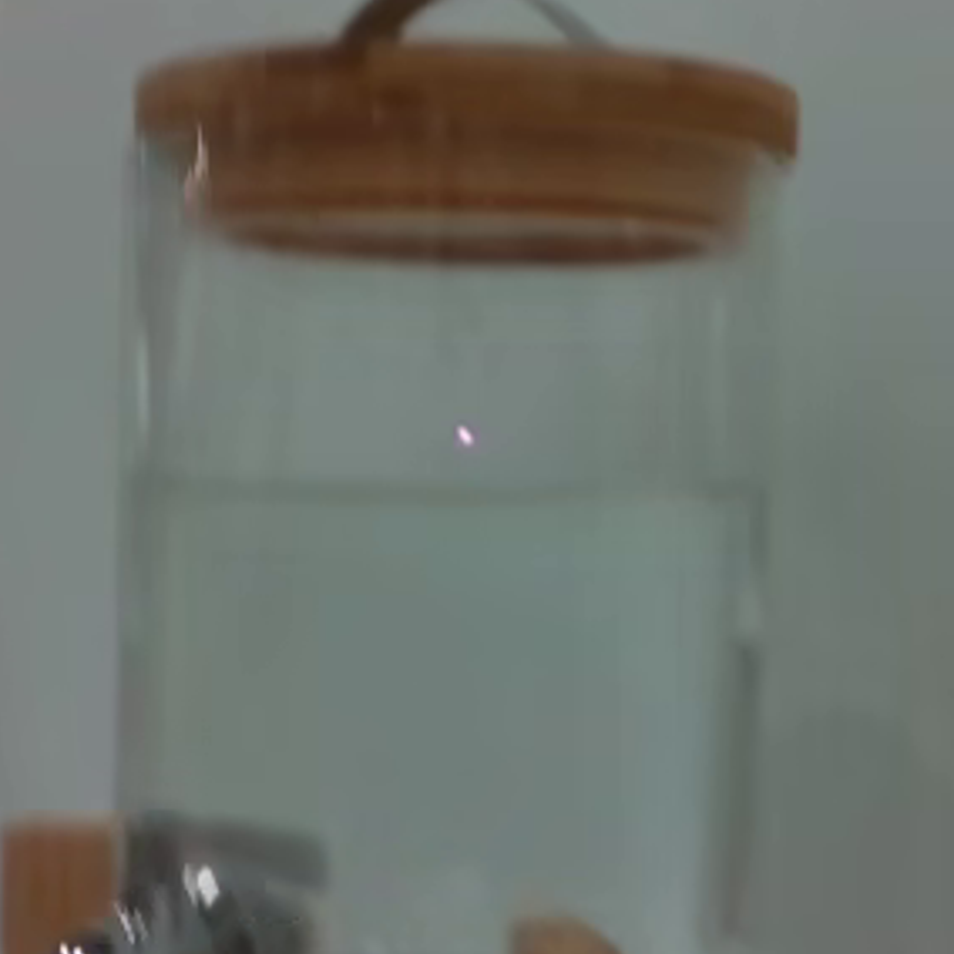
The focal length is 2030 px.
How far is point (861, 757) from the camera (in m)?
0.596
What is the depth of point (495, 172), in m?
0.419
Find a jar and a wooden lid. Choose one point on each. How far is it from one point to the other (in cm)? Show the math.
Jar: at (441, 616), depth ≈ 42.8 cm
Wooden lid: at (582, 152), depth ≈ 42.1 cm
Gap in the image plane ≈ 10.1 cm
Depth gap = 42.8 - 42.1 = 0.7 cm
Total distance = √(gap in the image plane² + depth gap²) = √(10.1² + 0.7²) = 10.1 cm
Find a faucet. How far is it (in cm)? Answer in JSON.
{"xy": [209, 928], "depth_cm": 42.5}
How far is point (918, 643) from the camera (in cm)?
57.9
